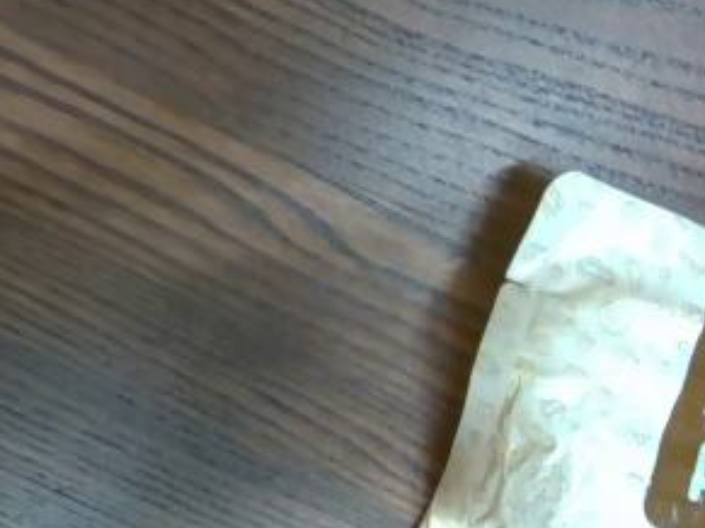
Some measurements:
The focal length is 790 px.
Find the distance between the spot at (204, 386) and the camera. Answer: Around 20.3 centimeters.
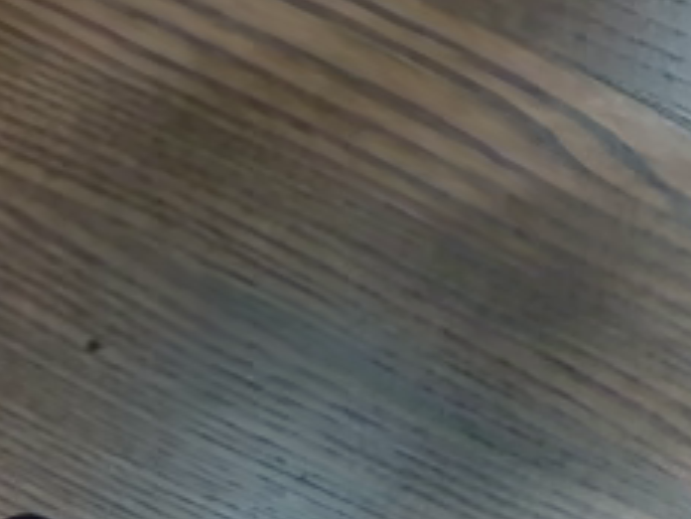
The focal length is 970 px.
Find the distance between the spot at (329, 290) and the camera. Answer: Around 21.1 centimeters.
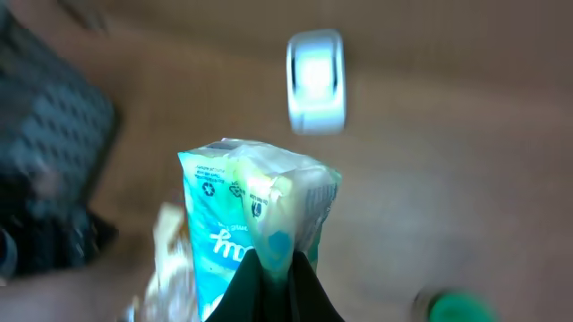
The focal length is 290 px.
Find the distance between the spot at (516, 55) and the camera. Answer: Around 39.9 centimeters.
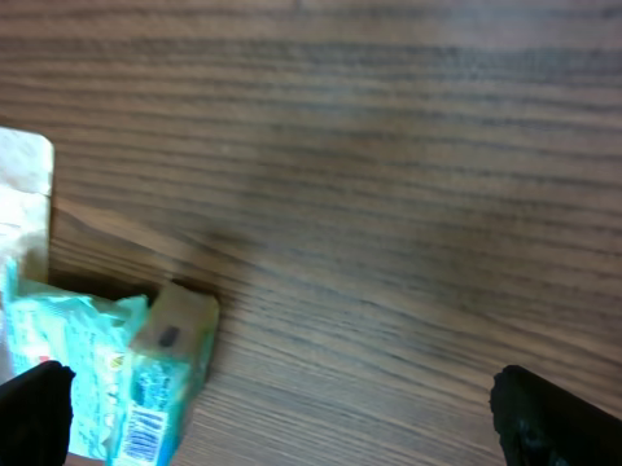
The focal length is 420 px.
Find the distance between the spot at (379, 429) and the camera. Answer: Around 21.1 centimeters.
